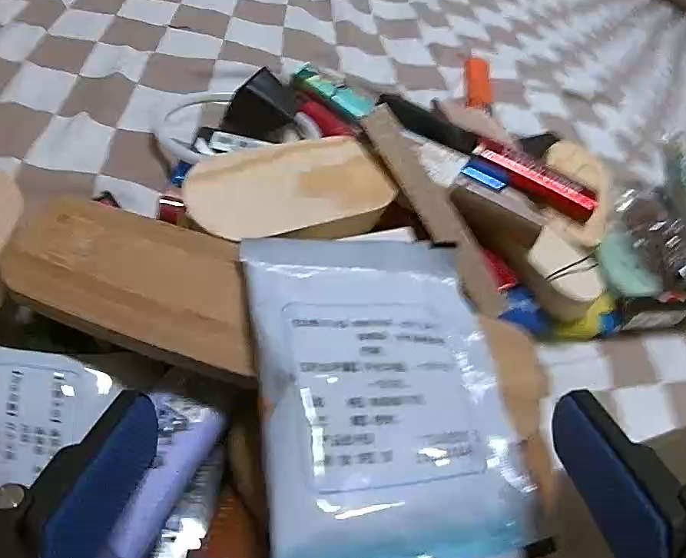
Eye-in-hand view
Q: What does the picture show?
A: It shows a robot gripper's view of a jumbled heap of wooden pieces, packets and other small items on checked fabric.
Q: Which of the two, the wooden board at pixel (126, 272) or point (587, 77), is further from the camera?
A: Farther: point (587, 77)
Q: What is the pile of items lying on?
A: The pile is lying on a brown-and-white checked cloth.
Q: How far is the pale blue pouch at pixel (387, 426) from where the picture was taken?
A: 0.105 m.
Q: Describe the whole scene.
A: A cluttered pile of items sits on a brown-and-white checked cloth, including rounded wooden pieces, shiny printed packets and various small colorful objects. A pale packet with printed text lies at the front of the pile. Dark blue gripper fingers show at the lower left and right edges.
